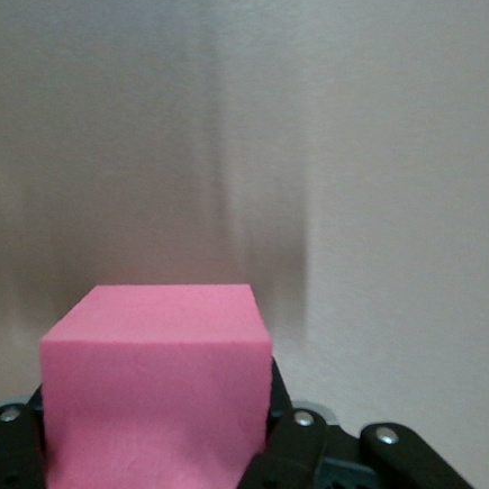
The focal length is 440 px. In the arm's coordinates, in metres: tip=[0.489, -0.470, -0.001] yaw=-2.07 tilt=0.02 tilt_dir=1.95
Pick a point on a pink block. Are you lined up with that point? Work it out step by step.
Pink block: pixel (159, 377)
Going straight down, the gripper lands at: (168, 388)
Gap right in the picture ≈ 0.002 m
Gap up in the picture ≈ 0.028 m
Picture right, in the arm's axes = (cos(yaw), sin(yaw)) = (cos(-2.07), sin(-2.07)) = (-0.479, -0.878)
Picture up, in the arm's axes = (-sin(yaw), cos(yaw)) = (0.878, -0.479)
Move = gap right × picture right + gap up × picture up = 0.002 × (-0.479, -0.878) + 0.028 × (0.878, -0.479) = (0.024, -0.015) m
Goal = tip + move = (0.489, -0.470) + (0.024, -0.015) = (0.513, -0.485) m
Length of the move = √(0.024² + (-0.015)²) = 0.028 m
Lined up (within 0.02 m)? 0.028 ≥ 0.02, so no
